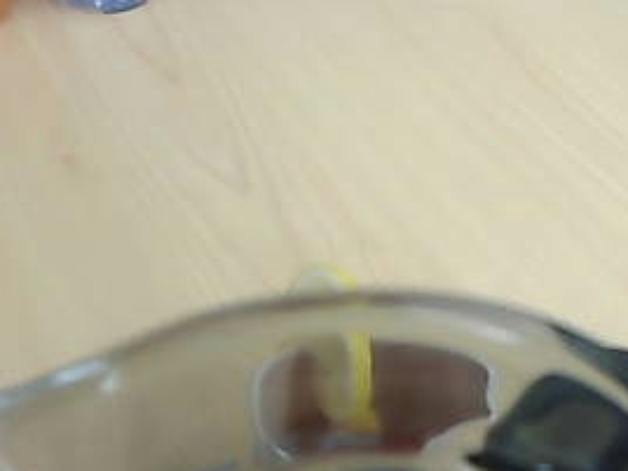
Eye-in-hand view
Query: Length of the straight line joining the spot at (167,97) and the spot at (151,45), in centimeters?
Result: Straight line: 6.0 centimeters.
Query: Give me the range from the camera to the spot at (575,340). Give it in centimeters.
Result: It's 47.3 centimeters away.
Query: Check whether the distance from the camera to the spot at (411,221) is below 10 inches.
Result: No
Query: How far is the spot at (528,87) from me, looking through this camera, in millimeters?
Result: About 638 millimeters from the camera.
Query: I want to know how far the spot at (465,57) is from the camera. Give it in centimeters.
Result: The depth is 66.7 centimeters.
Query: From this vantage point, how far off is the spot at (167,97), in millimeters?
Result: I'd estimate 643 millimeters.
